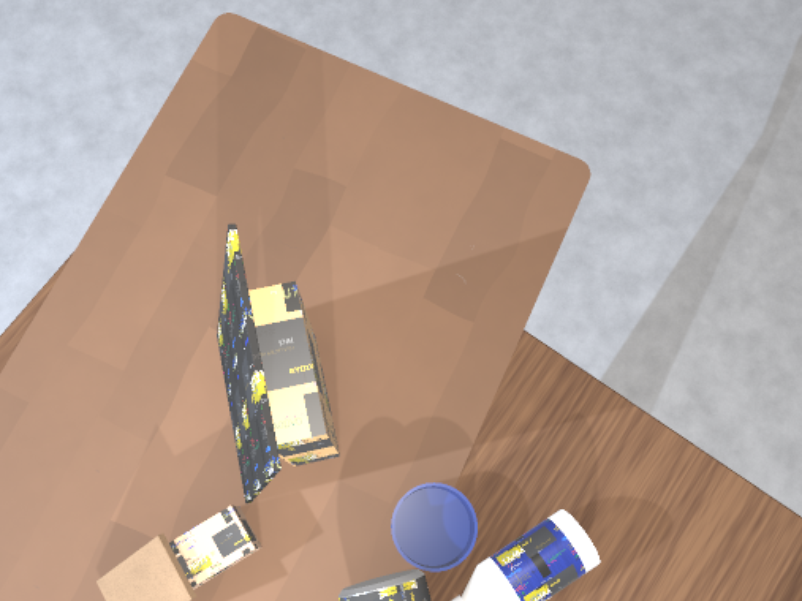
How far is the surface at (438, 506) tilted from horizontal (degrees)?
0 deg

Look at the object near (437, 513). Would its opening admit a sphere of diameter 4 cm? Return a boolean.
True

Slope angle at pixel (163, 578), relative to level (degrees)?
31 deg

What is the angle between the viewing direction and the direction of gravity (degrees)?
17 deg

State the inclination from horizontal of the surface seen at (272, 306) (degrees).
0 deg

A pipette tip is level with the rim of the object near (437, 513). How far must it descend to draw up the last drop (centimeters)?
3 cm

